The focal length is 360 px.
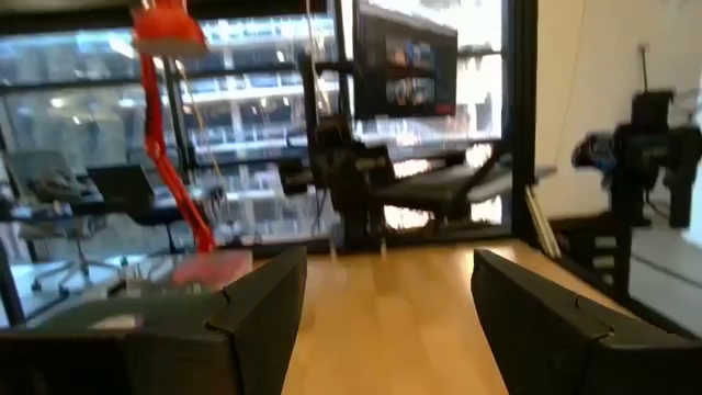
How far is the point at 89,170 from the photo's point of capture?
208.9cm

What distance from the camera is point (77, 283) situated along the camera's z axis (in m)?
2.876

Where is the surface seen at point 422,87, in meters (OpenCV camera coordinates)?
(0.261, -0.434, 1.354)

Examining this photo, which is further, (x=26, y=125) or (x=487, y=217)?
(x=26, y=125)

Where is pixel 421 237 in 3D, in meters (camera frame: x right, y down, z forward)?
(0.146, 0.079, 0.770)

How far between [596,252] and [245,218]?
322.4cm

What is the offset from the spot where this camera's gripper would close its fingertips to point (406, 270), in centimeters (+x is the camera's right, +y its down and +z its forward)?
(8.6, 10.9, 54.5)

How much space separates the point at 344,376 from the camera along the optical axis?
38.7 centimetres

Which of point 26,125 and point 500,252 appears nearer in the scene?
point 500,252

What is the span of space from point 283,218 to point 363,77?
102.82 inches

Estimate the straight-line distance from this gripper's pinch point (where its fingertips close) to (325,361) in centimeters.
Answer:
35.2

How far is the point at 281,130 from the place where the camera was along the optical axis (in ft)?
11.475

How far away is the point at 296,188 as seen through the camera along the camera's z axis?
0.607 m

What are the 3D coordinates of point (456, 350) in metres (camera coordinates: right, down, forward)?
(0.121, 0.176, 0.416)

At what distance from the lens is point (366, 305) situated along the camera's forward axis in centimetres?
54.1

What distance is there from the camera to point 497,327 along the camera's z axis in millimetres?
89

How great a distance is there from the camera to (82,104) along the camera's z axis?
3.230 m

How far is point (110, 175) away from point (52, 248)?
1.842 metres

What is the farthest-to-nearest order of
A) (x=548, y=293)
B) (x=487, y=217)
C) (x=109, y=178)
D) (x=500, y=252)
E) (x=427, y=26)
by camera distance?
(x=109, y=178) > (x=427, y=26) > (x=487, y=217) > (x=500, y=252) > (x=548, y=293)

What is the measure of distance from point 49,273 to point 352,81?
3343mm

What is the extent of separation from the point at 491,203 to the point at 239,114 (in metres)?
3.125

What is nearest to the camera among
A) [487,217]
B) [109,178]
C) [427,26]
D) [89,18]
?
[487,217]

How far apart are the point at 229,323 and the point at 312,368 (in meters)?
0.386

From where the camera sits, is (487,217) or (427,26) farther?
(427,26)

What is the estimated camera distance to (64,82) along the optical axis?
3.208m

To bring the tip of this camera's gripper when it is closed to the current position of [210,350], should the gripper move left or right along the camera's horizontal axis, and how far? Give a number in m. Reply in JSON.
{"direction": "left", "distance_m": 0.031}

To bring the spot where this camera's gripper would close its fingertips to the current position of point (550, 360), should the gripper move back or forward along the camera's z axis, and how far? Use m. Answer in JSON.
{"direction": "back", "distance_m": 0.040}
